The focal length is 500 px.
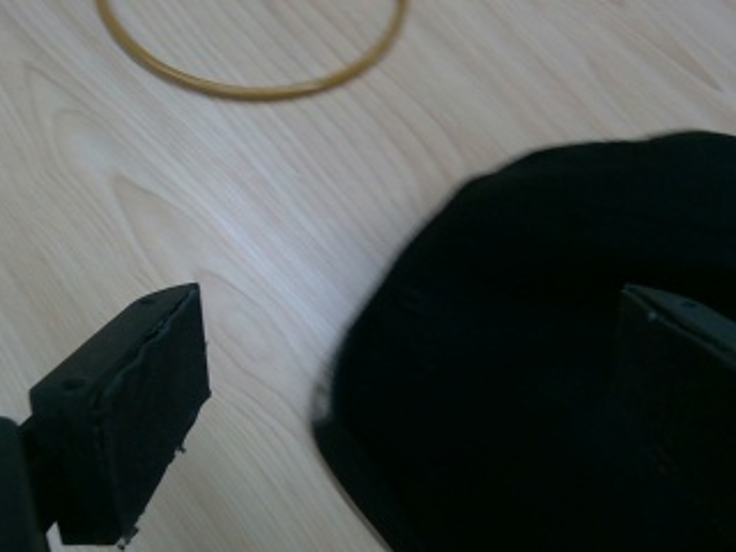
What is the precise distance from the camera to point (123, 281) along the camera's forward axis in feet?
0.640

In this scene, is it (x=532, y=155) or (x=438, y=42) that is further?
(x=438, y=42)

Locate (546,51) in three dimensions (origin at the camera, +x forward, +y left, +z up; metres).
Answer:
(0.268, -0.096, 0.120)

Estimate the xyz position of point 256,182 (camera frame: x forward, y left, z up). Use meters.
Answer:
(0.218, 0.049, 0.041)

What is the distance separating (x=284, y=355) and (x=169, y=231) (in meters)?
0.071

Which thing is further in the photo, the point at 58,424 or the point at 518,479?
the point at 518,479

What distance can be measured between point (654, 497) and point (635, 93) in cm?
20.2

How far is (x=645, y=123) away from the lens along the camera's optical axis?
0.856 feet

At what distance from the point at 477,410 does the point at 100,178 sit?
0.180 m

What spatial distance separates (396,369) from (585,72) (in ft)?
0.637

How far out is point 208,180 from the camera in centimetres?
21.5

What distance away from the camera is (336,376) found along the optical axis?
0.635 feet

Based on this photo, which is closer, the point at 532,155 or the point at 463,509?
the point at 463,509

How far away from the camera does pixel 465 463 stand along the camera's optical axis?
18.2 centimetres

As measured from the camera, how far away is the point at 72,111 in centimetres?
21.7

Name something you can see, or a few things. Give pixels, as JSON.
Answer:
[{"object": "black hat", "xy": [587, 286]}]

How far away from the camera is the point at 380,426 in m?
0.186

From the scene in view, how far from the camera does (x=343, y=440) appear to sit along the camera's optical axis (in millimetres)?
185
